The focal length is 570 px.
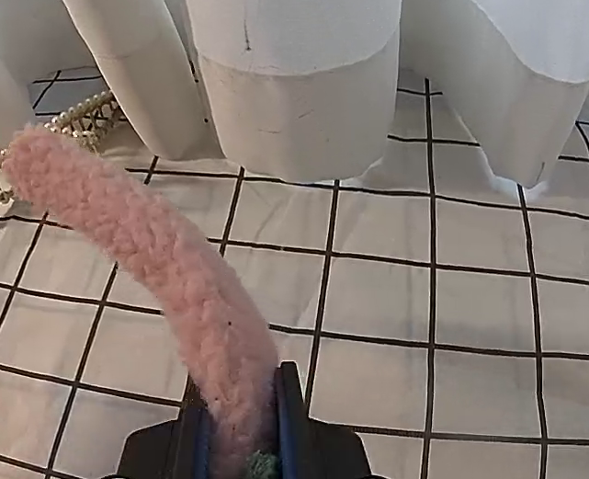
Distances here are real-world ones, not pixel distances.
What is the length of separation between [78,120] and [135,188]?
161 millimetres

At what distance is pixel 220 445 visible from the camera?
0.322ft

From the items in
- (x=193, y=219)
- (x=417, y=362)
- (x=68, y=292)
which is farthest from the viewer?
(x=193, y=219)

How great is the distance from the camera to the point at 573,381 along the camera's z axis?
8.27 inches

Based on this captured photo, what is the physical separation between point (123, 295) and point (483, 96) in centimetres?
19.5

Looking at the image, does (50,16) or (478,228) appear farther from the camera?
(50,16)

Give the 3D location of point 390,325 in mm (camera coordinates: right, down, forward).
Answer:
(40, 35, 229)

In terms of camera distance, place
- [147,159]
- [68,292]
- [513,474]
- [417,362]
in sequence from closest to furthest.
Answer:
[513,474], [417,362], [68,292], [147,159]

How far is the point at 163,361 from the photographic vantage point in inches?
8.72

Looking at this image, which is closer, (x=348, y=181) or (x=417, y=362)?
(x=417, y=362)

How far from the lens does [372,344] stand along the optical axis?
0.736ft

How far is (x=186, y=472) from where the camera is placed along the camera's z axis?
3.24 inches

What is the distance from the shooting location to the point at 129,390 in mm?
214

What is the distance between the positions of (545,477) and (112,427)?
0.17 meters

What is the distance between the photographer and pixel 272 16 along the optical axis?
196 millimetres

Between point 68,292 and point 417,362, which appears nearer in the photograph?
point 417,362

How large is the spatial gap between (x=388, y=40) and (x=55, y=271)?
181 millimetres

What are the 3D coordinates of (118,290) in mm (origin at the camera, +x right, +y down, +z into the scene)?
(-78, 22, 242)

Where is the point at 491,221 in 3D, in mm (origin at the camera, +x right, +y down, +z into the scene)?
(94, -9, 259)

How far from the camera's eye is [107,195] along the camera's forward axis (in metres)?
0.14

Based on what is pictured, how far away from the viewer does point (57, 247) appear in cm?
25.5

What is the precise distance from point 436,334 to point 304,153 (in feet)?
0.32

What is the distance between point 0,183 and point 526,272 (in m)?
0.26
